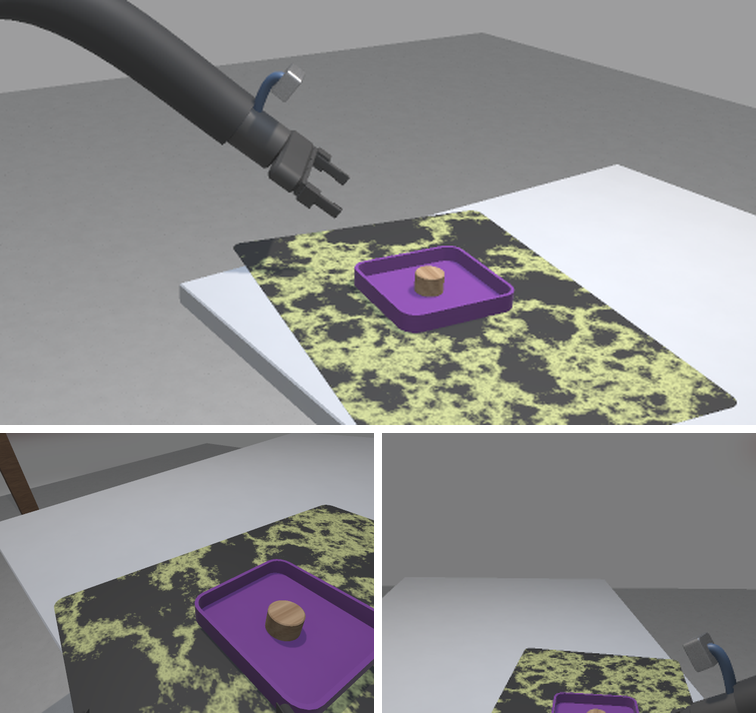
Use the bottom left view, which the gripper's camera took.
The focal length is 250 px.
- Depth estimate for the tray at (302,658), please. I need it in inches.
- 9.7 in
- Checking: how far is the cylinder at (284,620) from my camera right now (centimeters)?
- 25.3 cm
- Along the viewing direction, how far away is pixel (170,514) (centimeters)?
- 54.4 cm
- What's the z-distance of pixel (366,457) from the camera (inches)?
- 31.7 in
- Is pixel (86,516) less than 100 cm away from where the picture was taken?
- Yep
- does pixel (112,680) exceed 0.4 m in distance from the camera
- Nope
